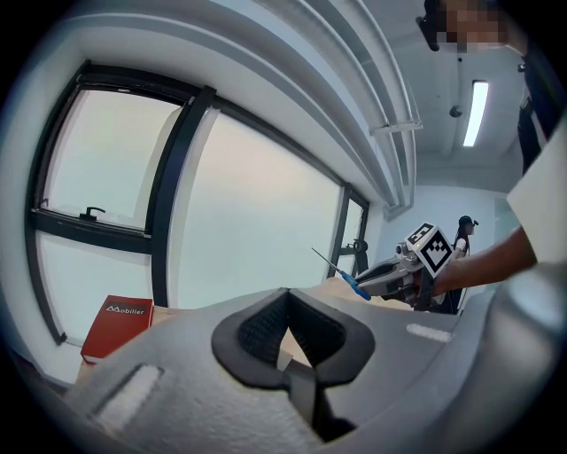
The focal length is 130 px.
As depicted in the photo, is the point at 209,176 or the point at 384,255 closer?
the point at 209,176

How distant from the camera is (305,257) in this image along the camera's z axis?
131.1 cm

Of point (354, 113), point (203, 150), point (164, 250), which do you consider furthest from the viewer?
point (354, 113)

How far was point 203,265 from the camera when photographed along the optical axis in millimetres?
727

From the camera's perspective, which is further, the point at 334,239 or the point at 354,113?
the point at 334,239

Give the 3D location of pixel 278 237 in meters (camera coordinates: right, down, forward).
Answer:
(-0.051, 0.102, 1.067)

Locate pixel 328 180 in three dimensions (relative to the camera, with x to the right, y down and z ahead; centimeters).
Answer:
(48.6, -49.6, 142.1)

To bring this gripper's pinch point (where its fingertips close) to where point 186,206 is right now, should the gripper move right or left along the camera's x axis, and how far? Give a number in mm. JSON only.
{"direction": "left", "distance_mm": 549}

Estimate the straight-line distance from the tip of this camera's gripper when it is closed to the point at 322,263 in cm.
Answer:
155.7

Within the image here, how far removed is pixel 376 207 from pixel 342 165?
53.82 inches

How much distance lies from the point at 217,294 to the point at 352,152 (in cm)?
156.7

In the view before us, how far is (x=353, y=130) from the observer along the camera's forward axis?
94.3cm

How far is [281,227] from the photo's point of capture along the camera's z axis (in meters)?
1.074

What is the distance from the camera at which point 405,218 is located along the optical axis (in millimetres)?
2288

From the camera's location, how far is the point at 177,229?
0.615 meters

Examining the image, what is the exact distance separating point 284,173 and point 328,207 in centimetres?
69.3

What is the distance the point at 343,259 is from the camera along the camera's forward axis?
1.799 m

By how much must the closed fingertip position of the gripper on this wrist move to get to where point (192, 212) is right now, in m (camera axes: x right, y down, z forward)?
(-0.527, -0.122, 0.555)

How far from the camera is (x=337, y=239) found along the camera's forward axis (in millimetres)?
1567

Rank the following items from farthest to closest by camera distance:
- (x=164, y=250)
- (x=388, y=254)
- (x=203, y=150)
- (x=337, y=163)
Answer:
(x=388, y=254) > (x=337, y=163) > (x=203, y=150) > (x=164, y=250)

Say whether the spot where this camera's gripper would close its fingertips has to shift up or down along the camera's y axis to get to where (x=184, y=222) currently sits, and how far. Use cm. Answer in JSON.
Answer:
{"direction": "up", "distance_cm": 6.7}

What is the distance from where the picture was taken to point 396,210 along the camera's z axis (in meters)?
2.450

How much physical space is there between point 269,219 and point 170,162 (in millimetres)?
713

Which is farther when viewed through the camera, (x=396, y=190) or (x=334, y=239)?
(x=396, y=190)

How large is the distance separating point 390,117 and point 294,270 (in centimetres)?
151.0

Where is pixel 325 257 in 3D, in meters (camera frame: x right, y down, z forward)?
(0.493, 0.401, 1.557)

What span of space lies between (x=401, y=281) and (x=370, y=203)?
93.02 inches
